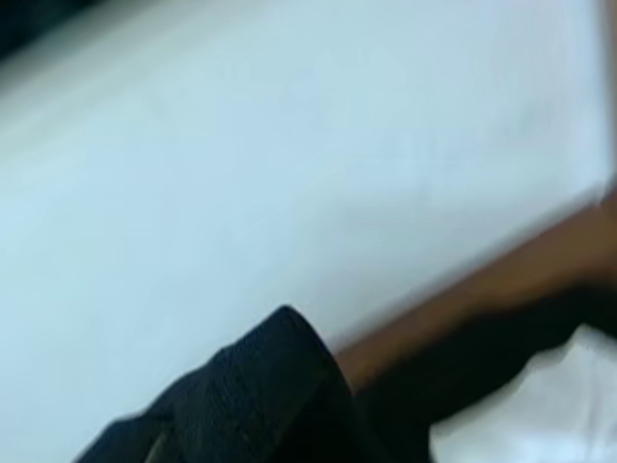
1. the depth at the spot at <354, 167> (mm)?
It's 557 millimeters away.
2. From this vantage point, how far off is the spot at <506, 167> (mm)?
Approximately 627 millimeters.
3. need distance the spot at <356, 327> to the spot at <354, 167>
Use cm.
18 centimeters
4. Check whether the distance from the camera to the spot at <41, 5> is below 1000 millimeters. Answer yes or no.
Yes.
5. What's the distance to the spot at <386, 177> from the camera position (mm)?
Somewhere near 578 millimeters.
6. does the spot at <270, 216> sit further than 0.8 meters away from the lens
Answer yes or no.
No.
